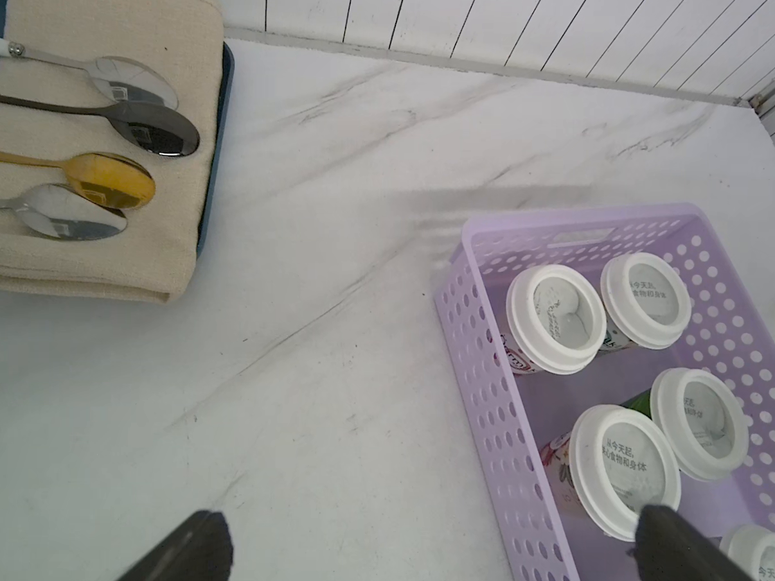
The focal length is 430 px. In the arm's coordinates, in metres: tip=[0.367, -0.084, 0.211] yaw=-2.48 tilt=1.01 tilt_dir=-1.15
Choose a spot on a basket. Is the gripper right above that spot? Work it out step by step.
Basket: pixel (489, 425)
Where the gripper would land: (299, 526)
Offset right in the image ≈ 0.111 m
Offset up in the image ≈ 0.055 m
Image right, in the arm's axes = (cos(yaw), sin(yaw)) = (cos(-2.48), sin(-2.48)) = (-0.789, -0.614)
Image up, in the arm's axes = (-sin(yaw), cos(yaw)) = (0.614, -0.789)
Move = offset right * image right + offset up * image up = 0.111 * (-0.789, -0.614) + 0.055 * (0.614, -0.789) = (-0.054, -0.112) m
Goal = tip + move = (0.367, -0.084) + (-0.054, -0.112) = (0.313, -0.196) m
Distance to move = sqrt((-0.054)^2 + (-0.112)^2) = 0.124 m
Lined up (within 0.02 m)? 0.124 >= 0.02, so no
